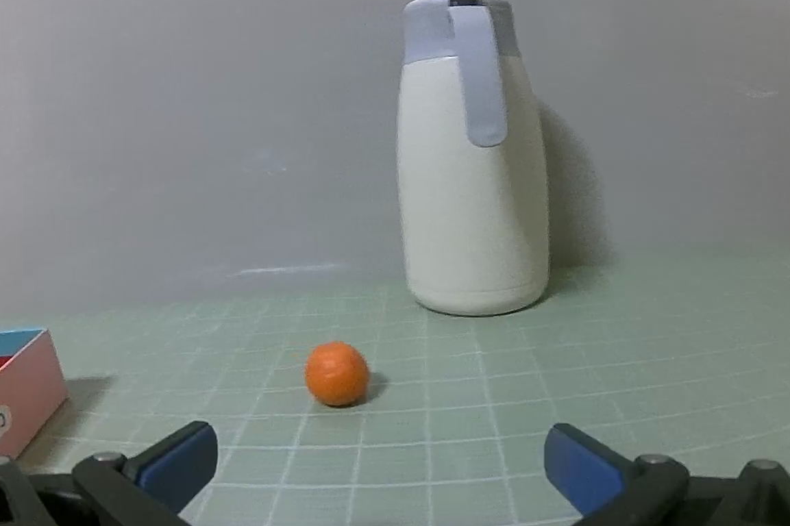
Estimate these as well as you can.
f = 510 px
To swap the places of the small orange near (335,372) and the tall white thermos jug, which way in the image must the tall white thermos jug move, right or left?
(A) left
(B) right
Answer: (A) left
Would you advise leaving a bigger empty area for the small orange near (335,372) than for the tall white thermos jug on a desk?
(A) no
(B) yes
Answer: (A) no
If a tracker's offset is estimated x minus true x (rightward positive), and it put the estimate on the tall white thermos jug when the truth was the small orange near (335,372), is the offset negative or positive?
(A) positive
(B) negative
Answer: (A) positive
Would someone be mistaken to describe the tall white thermos jug as smaller than the small orange near (335,372)?
(A) yes
(B) no
Answer: (A) yes
Rotating the picture 90 degrees counterclockwise, which would sit farther right, the small orange near (335,372) or the grey-blue lid?
(A) the small orange
(B) the grey-blue lid
Answer: (A) the small orange
If this photo were rotated 180 degrees, which would then sit nearer the top edge, the tall white thermos jug or the small orange near (335,372)?
(A) the tall white thermos jug
(B) the small orange
Answer: (B) the small orange
